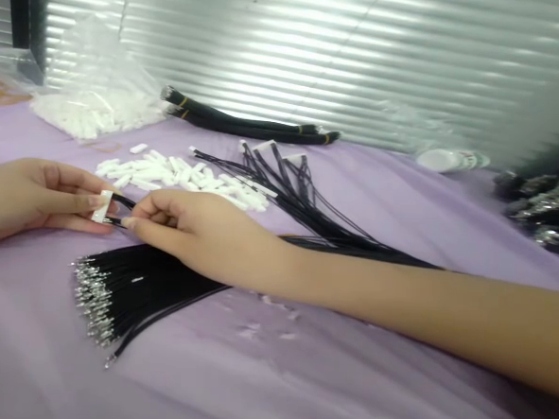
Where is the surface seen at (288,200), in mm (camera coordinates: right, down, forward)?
(8, -12, 368)

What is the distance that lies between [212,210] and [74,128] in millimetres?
284

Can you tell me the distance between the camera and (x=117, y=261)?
0.593ft

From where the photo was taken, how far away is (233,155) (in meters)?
0.441

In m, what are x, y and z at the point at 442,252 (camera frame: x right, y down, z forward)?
(0.136, 0.052, 0.389)

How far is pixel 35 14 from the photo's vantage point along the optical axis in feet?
1.187

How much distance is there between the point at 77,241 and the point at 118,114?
305mm

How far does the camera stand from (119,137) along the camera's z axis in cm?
35.1

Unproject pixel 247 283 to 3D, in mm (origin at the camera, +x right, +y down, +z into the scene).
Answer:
(-17, 58, 191)

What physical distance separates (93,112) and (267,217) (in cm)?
30.1

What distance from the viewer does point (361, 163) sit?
0.592 m

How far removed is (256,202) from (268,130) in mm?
289

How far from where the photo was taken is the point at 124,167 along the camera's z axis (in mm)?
286

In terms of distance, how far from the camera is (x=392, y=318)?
22.9cm

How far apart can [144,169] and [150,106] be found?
241 millimetres

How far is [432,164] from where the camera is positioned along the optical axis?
2.209ft

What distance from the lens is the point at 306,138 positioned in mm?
614

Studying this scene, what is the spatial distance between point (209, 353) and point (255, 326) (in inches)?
1.63
